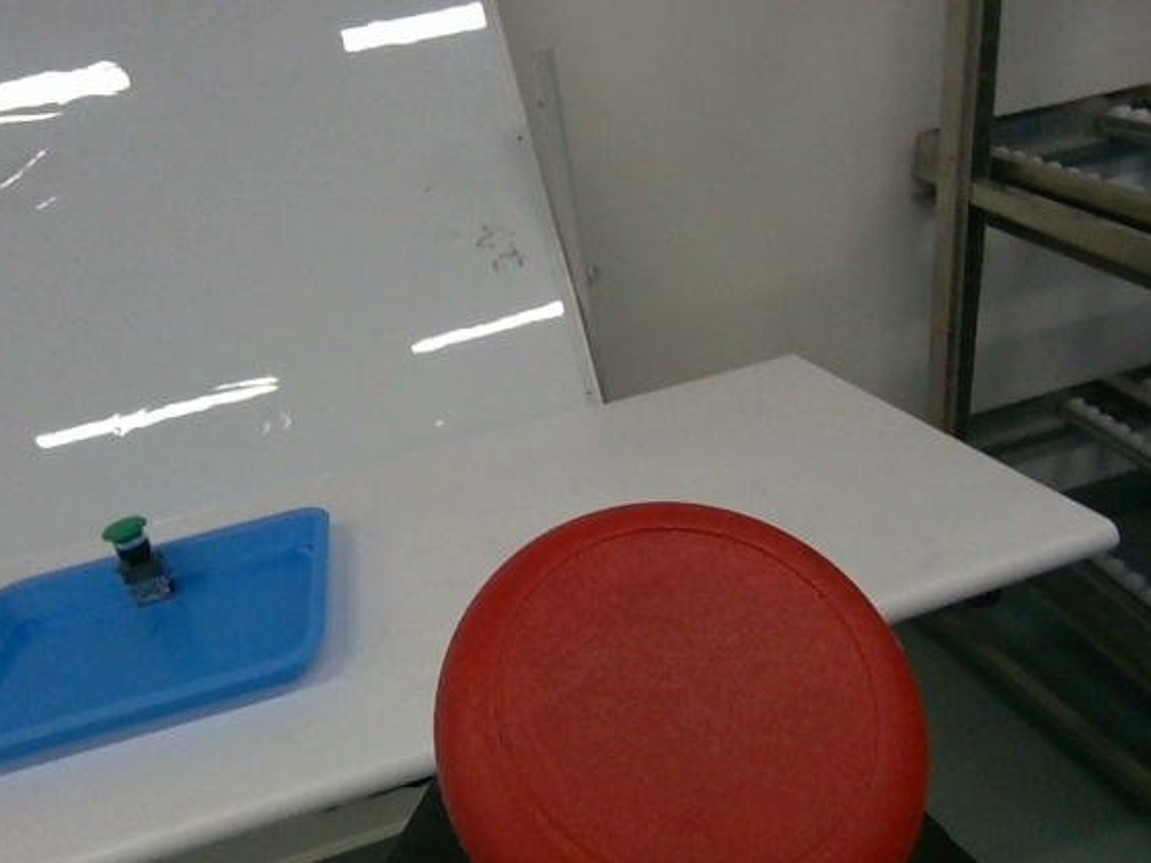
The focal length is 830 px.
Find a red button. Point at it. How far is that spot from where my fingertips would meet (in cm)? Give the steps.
Where the fingertips would meet: at (633, 697), depth ≈ 10.0 cm
Red button: at (683, 744), depth ≈ 6.3 cm
Ahead = object depth − fingertip depth = 6.3 − 10.0 = -3.7 cm
Right of the fingertips ≈ 0.1 cm
Down from the fingertips ≈ -0.5 cm
Total distance = √(ahead² + right² + down²) = √((-3.7)² + 0.1² + (-0.5)²) = 3.7 cm
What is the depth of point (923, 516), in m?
0.678
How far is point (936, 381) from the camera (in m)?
1.336
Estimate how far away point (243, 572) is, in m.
0.771
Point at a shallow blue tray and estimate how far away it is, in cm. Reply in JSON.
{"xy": [58, 662], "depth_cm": 68.9}
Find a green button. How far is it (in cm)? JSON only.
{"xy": [126, 529], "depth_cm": 71.8}
